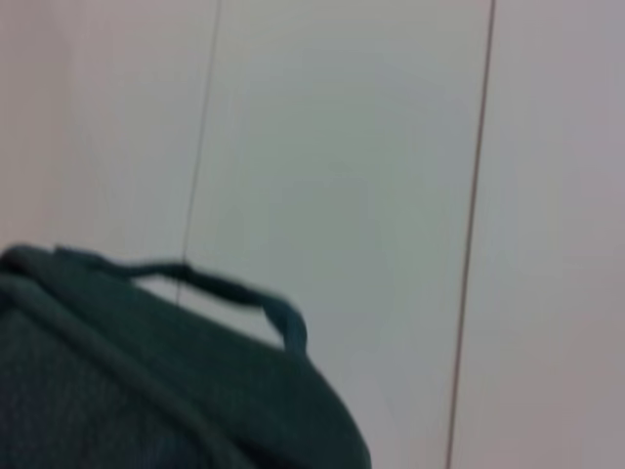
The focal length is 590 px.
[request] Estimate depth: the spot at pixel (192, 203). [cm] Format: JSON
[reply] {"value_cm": 70.7}
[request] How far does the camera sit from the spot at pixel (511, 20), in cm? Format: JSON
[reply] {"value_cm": 49.5}
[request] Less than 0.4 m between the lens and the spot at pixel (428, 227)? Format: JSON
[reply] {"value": false}
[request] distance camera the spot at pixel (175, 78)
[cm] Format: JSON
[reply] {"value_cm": 74.7}
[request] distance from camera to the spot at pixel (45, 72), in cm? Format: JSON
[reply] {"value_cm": 92.9}
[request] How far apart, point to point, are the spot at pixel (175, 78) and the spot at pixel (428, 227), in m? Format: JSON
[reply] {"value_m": 0.405}
